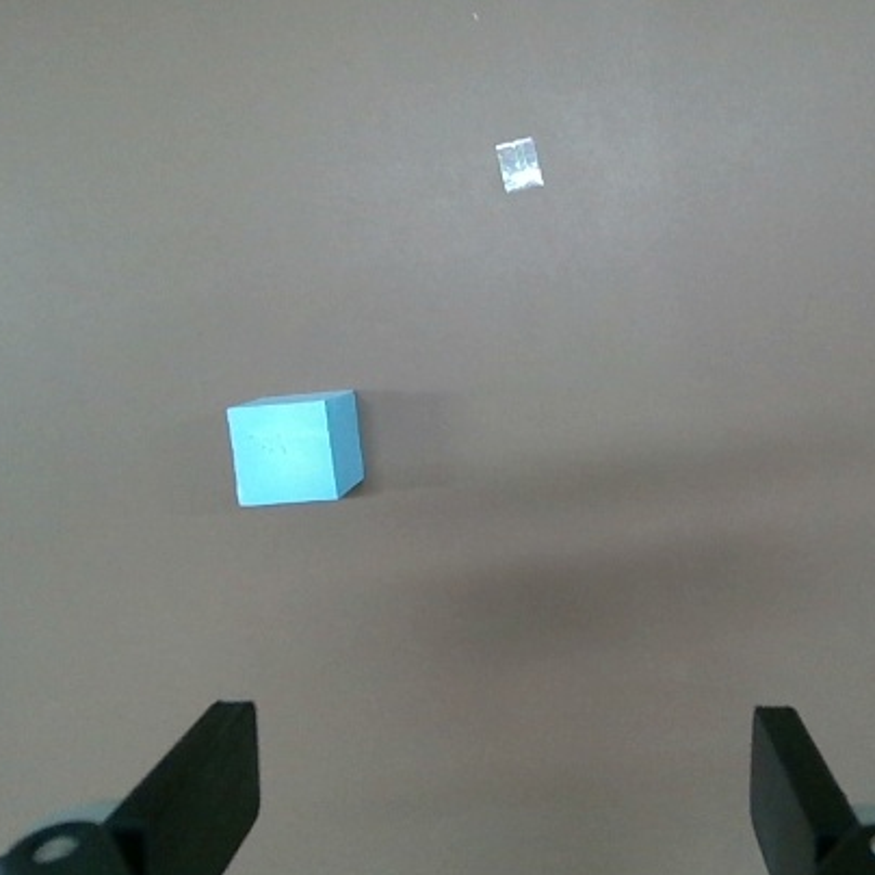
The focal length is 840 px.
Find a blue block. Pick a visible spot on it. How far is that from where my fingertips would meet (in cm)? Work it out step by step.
Where the fingertips would meet: at (508, 723), depth ≈ 16.4 cm
Blue block: at (297, 445), depth ≈ 49.6 cm
Forward = object depth - fingertip depth = 49.6 - 16.4 = 33.2 cm
Right of the fingertips ≈ -14.6 cm
Down from the fingertips ≈ -3.9 cm
Distance = √(forward² + right² + down²) = √(33.2² + (-14.6)² + (-3.9)²) = 36.5 cm
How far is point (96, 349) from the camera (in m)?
0.552
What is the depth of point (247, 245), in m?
0.540
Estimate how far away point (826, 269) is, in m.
0.528
